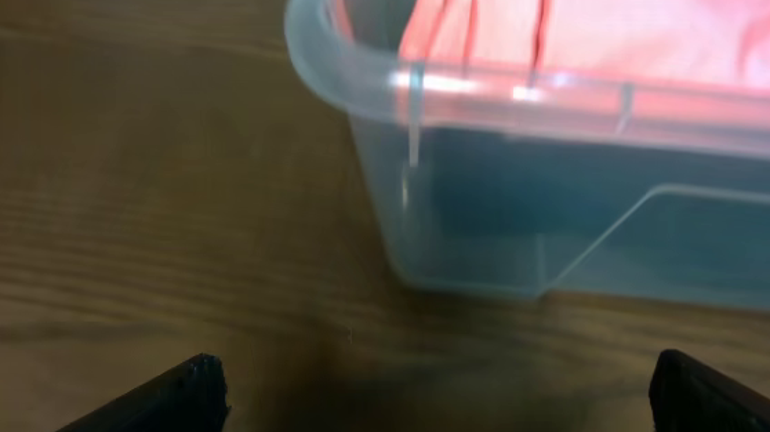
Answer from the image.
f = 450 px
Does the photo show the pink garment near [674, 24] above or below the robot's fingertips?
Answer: above
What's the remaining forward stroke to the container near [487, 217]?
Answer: 6.4 cm
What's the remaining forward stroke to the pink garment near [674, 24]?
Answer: 7.2 cm
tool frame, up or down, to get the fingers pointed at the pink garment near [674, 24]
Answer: up
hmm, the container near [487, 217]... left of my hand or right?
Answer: right
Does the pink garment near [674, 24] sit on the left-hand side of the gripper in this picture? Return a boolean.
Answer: false
